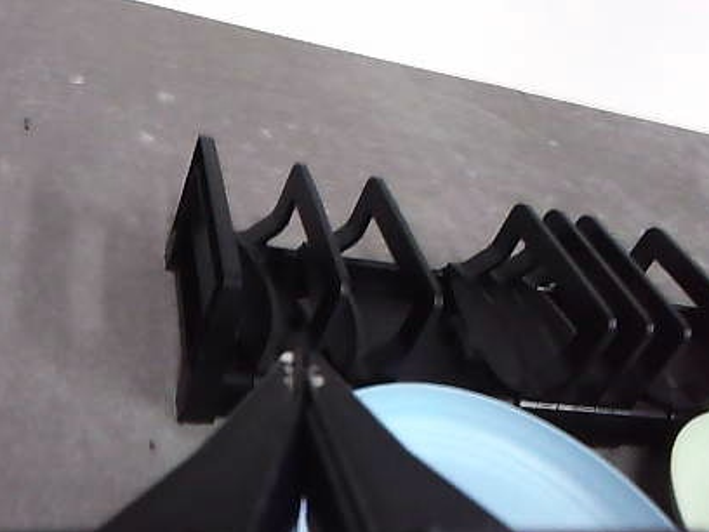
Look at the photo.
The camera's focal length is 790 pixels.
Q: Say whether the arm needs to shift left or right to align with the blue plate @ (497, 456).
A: right
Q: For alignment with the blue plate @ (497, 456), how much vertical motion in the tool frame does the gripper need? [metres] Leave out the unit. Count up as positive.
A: -0.167
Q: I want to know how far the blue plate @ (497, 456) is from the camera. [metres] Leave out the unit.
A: 0.379
